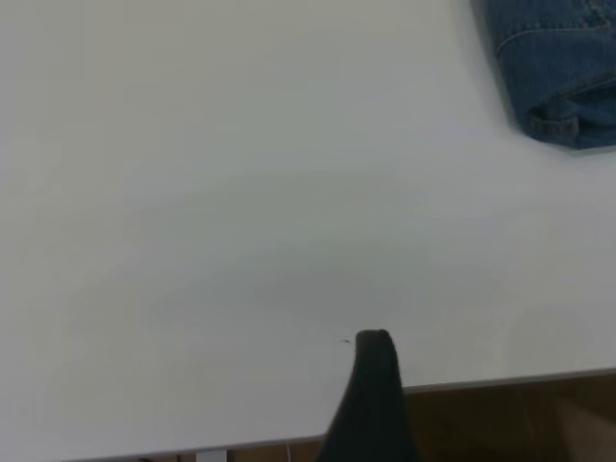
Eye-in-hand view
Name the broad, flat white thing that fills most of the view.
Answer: A white tabletop
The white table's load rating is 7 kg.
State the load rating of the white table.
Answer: The white table's load rating is 7 kg.
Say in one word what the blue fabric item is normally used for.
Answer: Wearing
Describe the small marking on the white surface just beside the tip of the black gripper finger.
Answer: There is a small, thin dark mark on the white surface.
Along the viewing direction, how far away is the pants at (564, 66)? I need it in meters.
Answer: about 0.475 m
